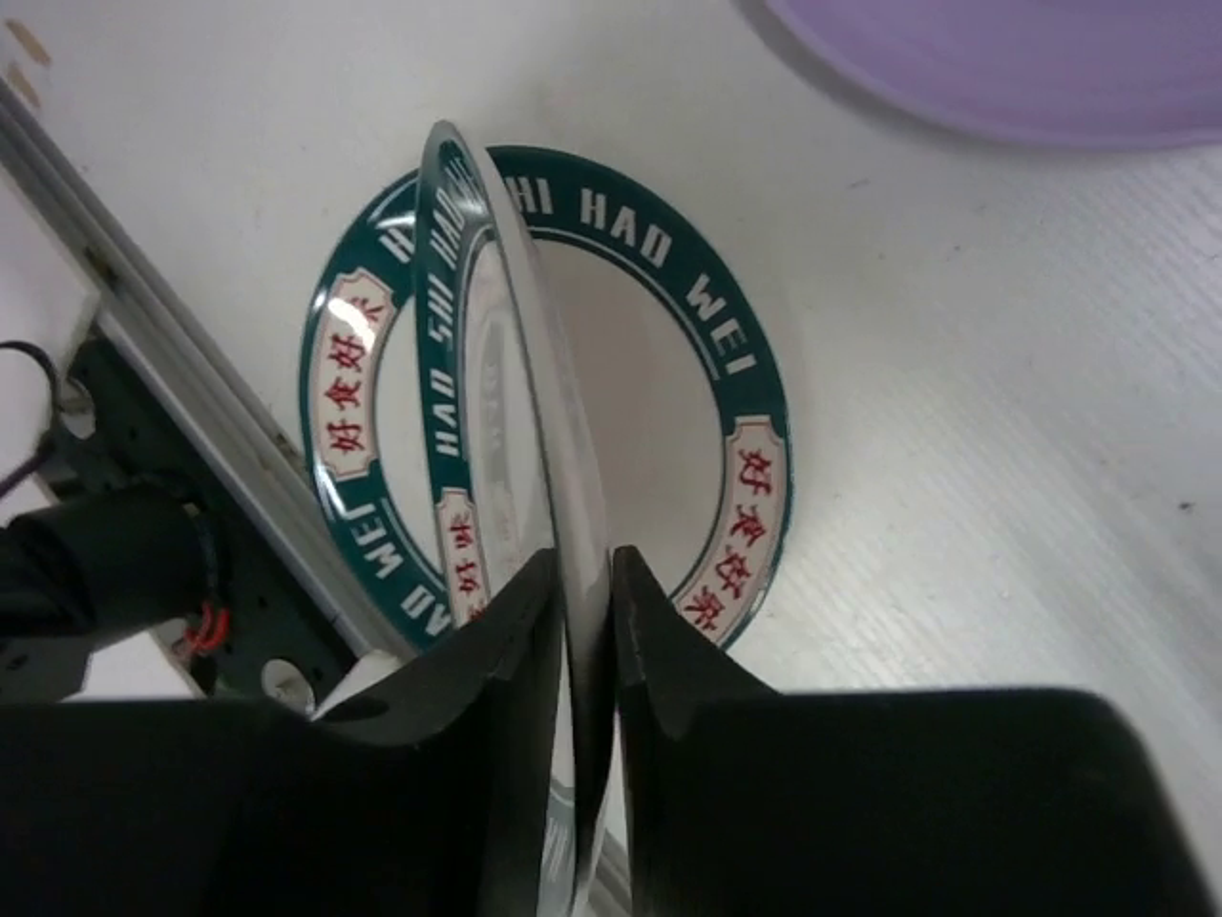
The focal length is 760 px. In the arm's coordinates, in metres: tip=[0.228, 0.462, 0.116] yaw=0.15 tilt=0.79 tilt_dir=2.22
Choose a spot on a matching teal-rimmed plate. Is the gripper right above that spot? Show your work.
Matching teal-rimmed plate: pixel (736, 409)
Spot straight below the gripper: (716, 482)
Error right in the image ≈ 0.008 m
Error up in the image ≈ 0.022 m
Image right, in the arm's axes = (cos(yaw), sin(yaw)) = (cos(0.15), sin(0.15)) = (0.989, 0.149)
Image up, in the arm's axes = (-sin(yaw), cos(yaw)) = (-0.149, 0.989)
Move = error right * image right + error up * image up = 0.008 * (0.989, 0.149) + 0.022 * (-0.149, 0.989) = (0.005, 0.023) m
Goal = tip + move = (0.228, 0.462) + (0.005, 0.023) = (0.233, 0.485) m
Length of the move = sqrt(0.005^2 + 0.023^2) = 0.024 m
Lined up (within 0.02 m)? 0.024 >= 0.02, so no
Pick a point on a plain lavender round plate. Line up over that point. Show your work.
Plain lavender round plate: pixel (1032, 65)
Spot straight below the gripper: (716, 482)
Error right in the image ≈ 0.073 m
Error up in the image ≈ 0.099 m
Image right, in the arm's axes = (cos(yaw), sin(yaw)) = (cos(0.15), sin(0.15)) = (0.989, 0.149)
Image up, in the arm's axes = (-sin(yaw), cos(yaw)) = (-0.149, 0.989)
Move = error right * image right + error up * image up = 0.073 * (0.989, 0.149) + 0.099 * (-0.149, 0.989) = (0.057, 0.109) m
Goal = tip + move = (0.228, 0.462) + (0.057, 0.109) = (0.285, 0.571) m
Length of the move = sqrt(0.057^2 + 0.109^2) = 0.123 m
Lined up already (within 0.02 m)? 0.123 >= 0.02, so no
